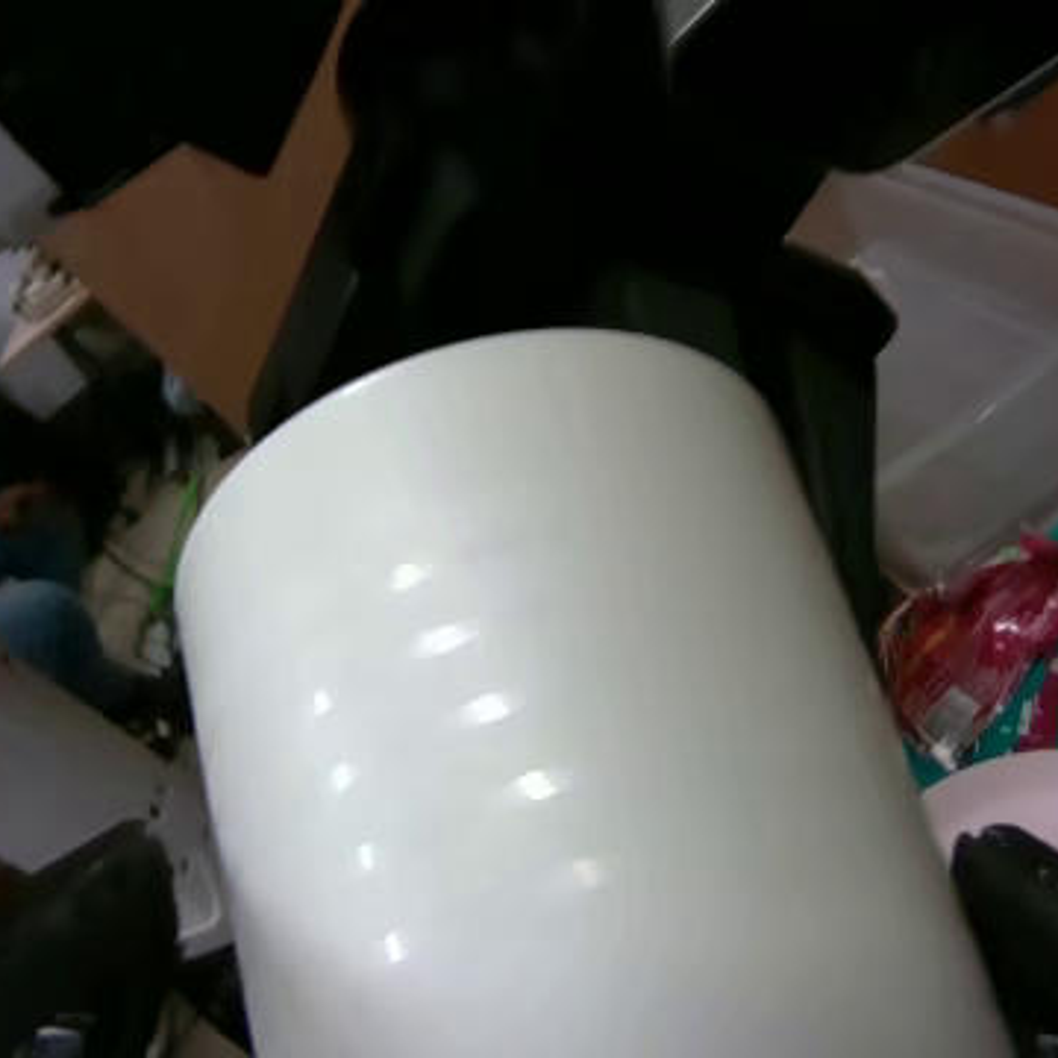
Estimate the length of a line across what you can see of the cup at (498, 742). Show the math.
Physical size: about 6.0 cm
Opposite edges: (210, 795), (872, 674)
Size in the image = sqrt((872 - 210)^2 + (795 - 674)^2) = 673 px
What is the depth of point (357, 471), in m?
0.081
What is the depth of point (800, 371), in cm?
13.5
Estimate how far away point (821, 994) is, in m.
0.064
